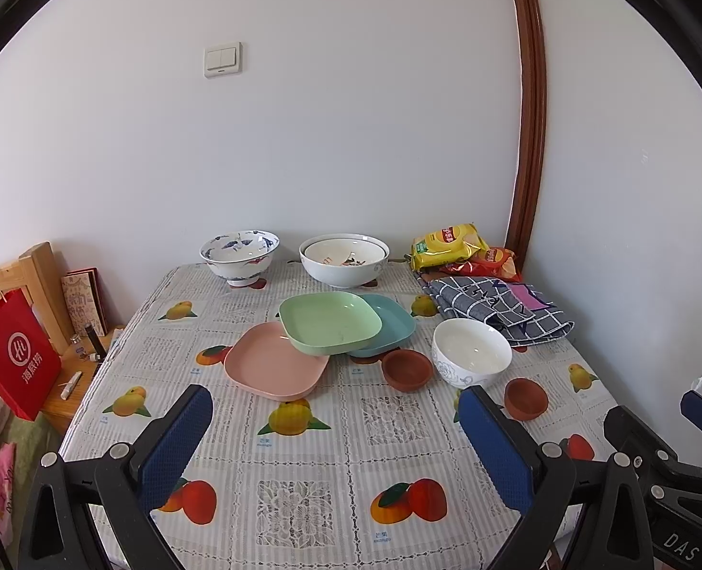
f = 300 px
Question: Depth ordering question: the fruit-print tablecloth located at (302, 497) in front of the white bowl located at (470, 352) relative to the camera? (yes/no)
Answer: yes

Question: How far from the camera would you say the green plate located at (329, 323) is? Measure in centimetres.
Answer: Its depth is about 45.8cm.

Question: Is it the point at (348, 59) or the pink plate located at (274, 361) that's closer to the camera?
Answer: Looks like the pink plate located at (274, 361).

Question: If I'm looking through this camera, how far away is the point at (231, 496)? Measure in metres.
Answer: Looks like 0.232m.

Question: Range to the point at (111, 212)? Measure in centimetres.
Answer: That's 59.9cm.

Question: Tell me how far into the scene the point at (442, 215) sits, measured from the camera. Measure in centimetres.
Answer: I'd say 76.5cm.

